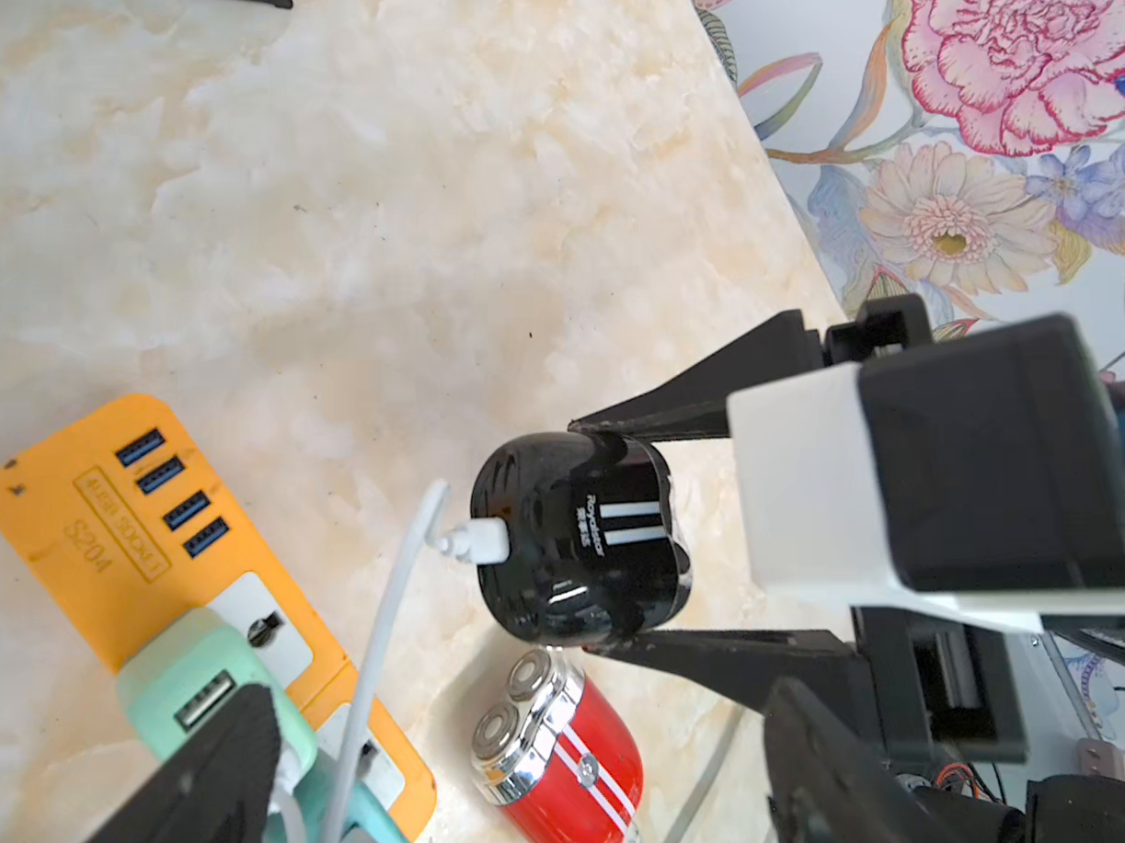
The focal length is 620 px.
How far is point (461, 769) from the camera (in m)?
0.243
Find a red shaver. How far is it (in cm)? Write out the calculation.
Pixel: (558, 775)
Edge pixels: (502, 699), (625, 830)
Span in the image = √((625 - 502)² + (830 - 699)²) = 180 px
Physical span ≈ 6.4 cm
Depth = focal length · physical span / span in the image = 620 · 6.4 / 180 = 22.0 cm
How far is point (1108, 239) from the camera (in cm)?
44.3
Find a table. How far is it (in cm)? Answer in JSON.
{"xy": [129, 165], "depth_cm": 22.9}
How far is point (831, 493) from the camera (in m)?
0.081
